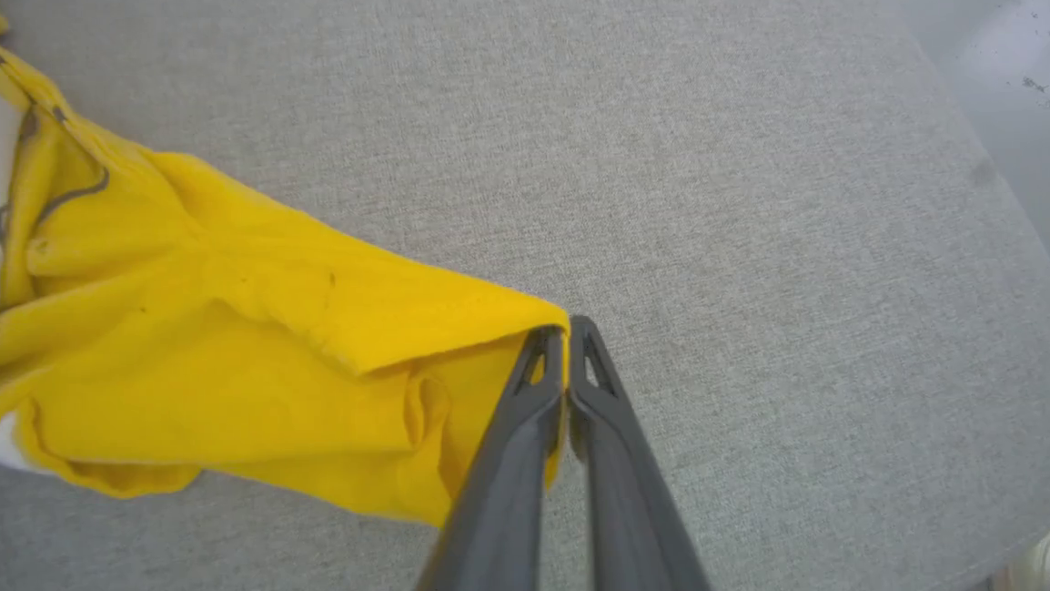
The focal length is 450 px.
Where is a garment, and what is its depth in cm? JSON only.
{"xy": [217, 340], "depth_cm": 13.8}
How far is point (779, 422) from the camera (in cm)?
16.3
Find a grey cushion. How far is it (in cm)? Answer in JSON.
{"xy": [658, 139], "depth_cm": 18.8}
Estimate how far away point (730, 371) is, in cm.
16.7
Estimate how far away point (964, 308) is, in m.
0.183
